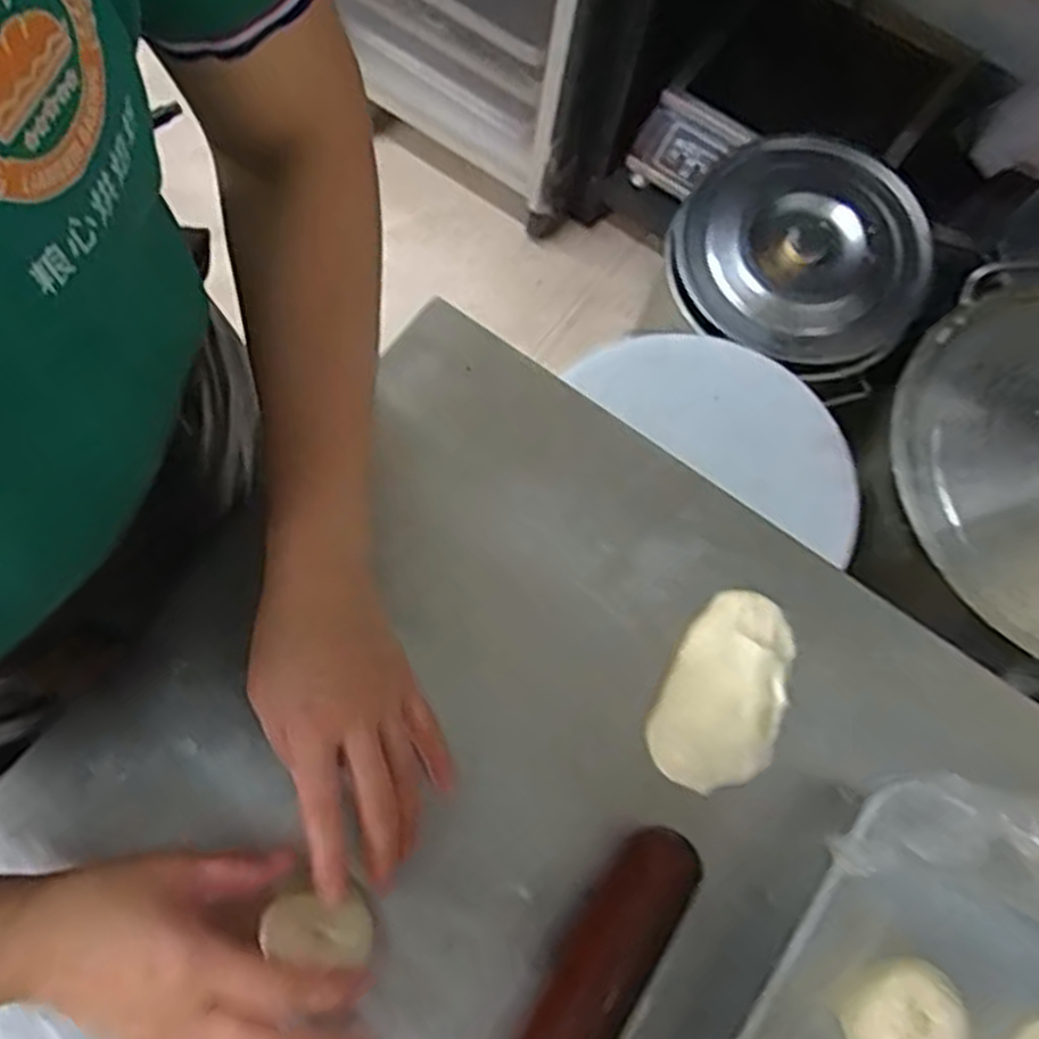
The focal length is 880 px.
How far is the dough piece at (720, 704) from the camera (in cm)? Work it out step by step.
Edge pixels: (768, 597), (685, 789)
Actual span ~ 11.7 cm
Apparent span = sqrt((768 - 685)**2 + (789 - 597)**2) = 209 px
Distance from the camera = focal length * actual span / apparent span = 880 * 11.7 / 209 = 49.3 cm
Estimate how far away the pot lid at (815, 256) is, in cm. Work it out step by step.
Edge pixels: (664, 252), (934, 252)
Actual span ~ 34.7 cm
Apparent span = 934 - 664 = 270 px
Distance from the camera = focal length * actual span / apparent span = 880 * 34.7 / 270 = 113.1 cm
